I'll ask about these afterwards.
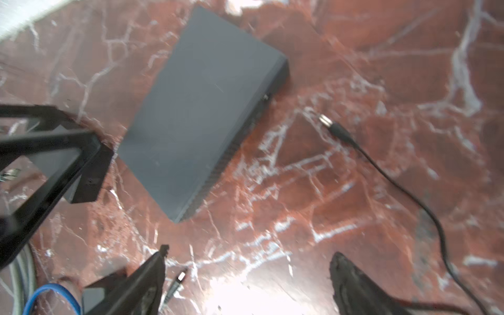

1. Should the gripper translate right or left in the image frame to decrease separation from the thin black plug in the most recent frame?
right
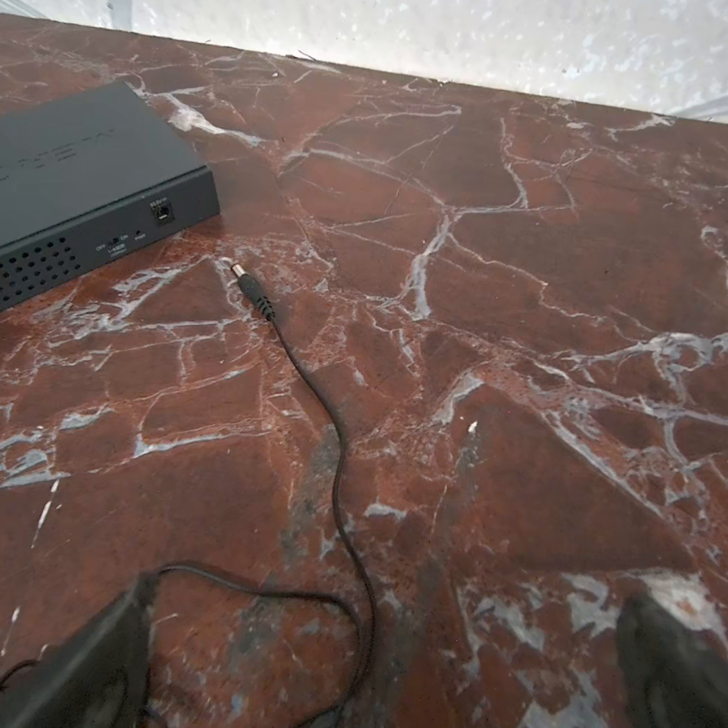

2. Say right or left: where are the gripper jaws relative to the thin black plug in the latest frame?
right
